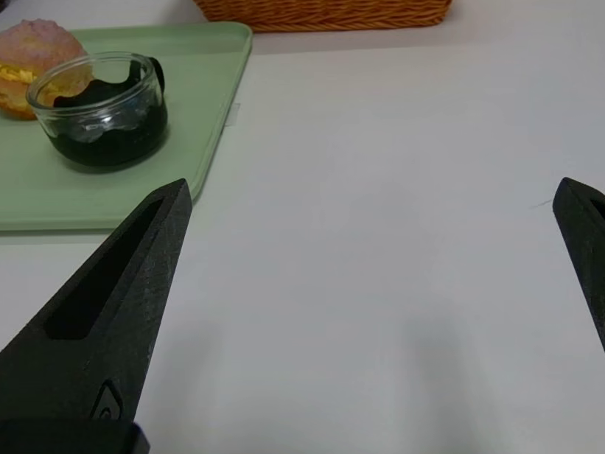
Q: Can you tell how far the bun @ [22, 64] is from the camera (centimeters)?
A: 34.7
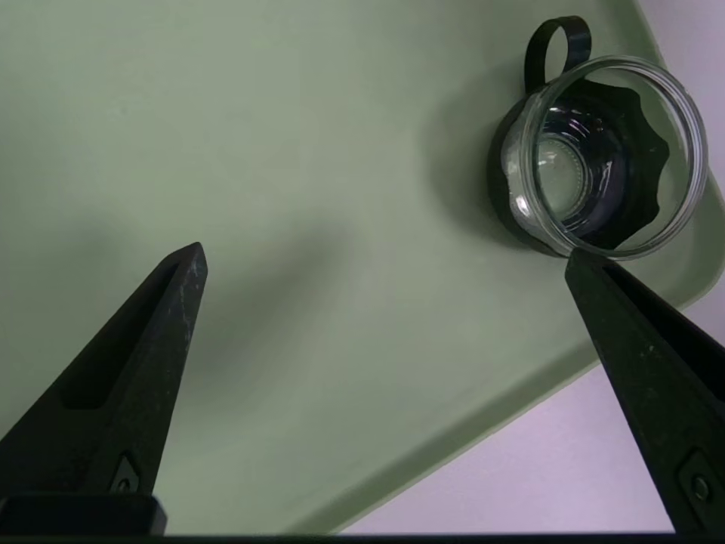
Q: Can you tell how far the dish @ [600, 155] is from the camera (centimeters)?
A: 22.3
